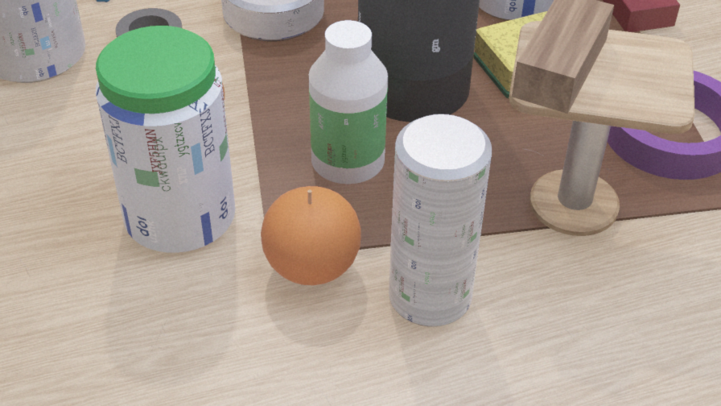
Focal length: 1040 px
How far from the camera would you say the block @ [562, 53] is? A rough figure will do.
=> 604 mm
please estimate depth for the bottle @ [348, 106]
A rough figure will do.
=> 683 mm
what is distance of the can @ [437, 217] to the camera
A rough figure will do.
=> 574 mm
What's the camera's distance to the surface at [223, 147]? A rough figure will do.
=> 653 mm
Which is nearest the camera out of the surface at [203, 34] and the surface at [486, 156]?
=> The surface at [486, 156]
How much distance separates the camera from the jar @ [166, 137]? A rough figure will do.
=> 611 mm
